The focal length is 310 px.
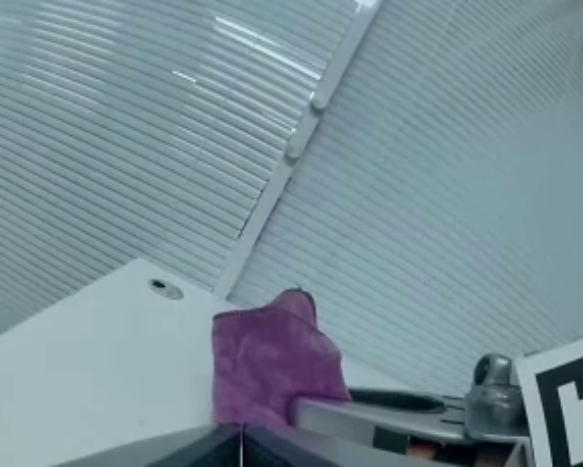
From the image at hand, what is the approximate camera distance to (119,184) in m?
0.577

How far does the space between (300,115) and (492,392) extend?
1.859ft

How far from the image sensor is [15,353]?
0.196 meters

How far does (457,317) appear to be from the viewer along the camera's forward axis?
70.1cm

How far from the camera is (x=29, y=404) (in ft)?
0.535

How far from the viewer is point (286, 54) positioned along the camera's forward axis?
1.926 feet

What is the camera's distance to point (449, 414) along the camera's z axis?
150 millimetres

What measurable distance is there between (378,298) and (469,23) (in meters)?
0.680

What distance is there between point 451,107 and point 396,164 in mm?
189

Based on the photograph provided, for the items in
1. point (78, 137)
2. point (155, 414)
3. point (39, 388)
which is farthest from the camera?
point (78, 137)

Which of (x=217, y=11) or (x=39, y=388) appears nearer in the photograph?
(x=39, y=388)

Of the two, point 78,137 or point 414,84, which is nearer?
point 78,137

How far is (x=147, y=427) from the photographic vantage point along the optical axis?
21.6 centimetres

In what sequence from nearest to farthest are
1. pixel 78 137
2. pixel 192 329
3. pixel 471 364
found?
pixel 192 329, pixel 78 137, pixel 471 364

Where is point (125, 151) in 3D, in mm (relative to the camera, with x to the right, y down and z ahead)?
(-334, -176, 572)

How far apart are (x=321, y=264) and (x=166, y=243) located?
1.081 feet

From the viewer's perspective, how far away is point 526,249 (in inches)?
27.52

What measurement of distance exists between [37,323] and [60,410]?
121 millimetres

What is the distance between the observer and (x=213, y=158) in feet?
1.950

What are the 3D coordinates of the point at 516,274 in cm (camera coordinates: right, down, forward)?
(57.3, 8.8, 70.3)

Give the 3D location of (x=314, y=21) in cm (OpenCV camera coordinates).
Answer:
(5.7, -43.7, 58.5)

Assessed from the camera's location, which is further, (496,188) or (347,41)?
(496,188)

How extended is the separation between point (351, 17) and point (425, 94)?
0.221 meters
